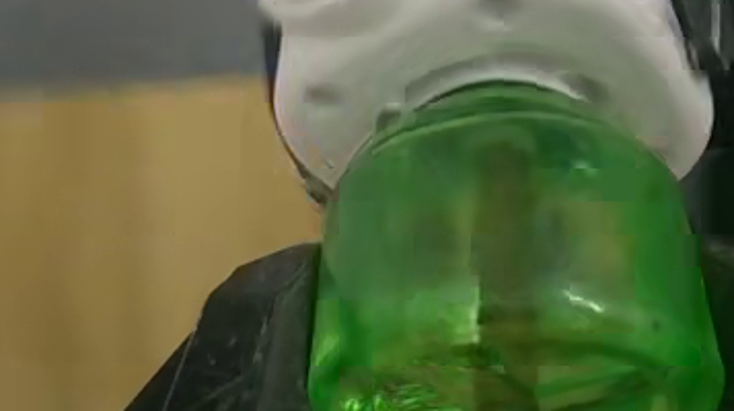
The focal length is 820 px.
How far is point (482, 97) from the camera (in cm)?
8.1
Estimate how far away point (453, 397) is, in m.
0.077
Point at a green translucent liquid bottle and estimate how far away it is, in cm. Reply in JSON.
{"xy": [512, 325], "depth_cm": 7.1}
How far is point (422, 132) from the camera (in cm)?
8.2
